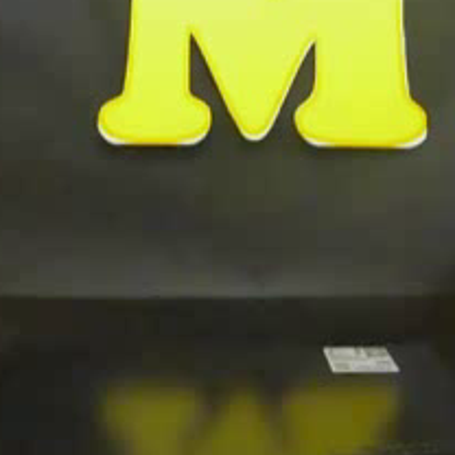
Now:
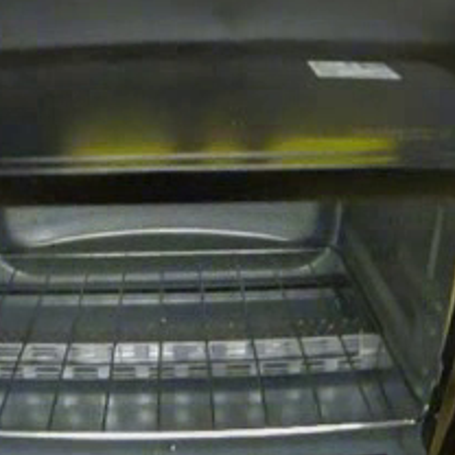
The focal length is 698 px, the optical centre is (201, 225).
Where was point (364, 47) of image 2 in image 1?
[373, 306]
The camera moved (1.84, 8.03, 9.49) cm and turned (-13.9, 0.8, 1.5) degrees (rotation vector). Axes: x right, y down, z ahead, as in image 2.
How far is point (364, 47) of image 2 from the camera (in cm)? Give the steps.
Match in image 1: (373, 306)
Lens distortion: too large to triangulate
Estimated depth ≈ 57.7 cm
